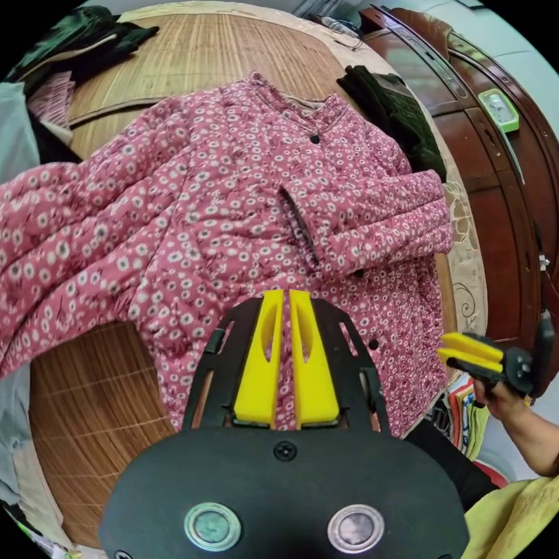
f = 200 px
I want to know how far point (162, 396) is from the camera. Report lengths in mm. Roughly is fine.
=> 150 millimetres.
Which one is closer to the lens, point (206, 198) or point (387, 159), in this image?
=> Point (206, 198).
What depth would a depth sensor at the camera report for point (293, 195)? Report lengths in mm. Roughly is fine.
=> 220 millimetres.
Estimate the distance between the camera and point (227, 179). Report lengths in mm. Roughly is fine.
=> 202 millimetres.
Point (289, 384) — depth? Report lengths in mm. Roughly is fine.
=> 209 millimetres.
From the viewpoint of this shot, is point (336, 144) under 400 millimetres away? Yes or no?
=> Yes.
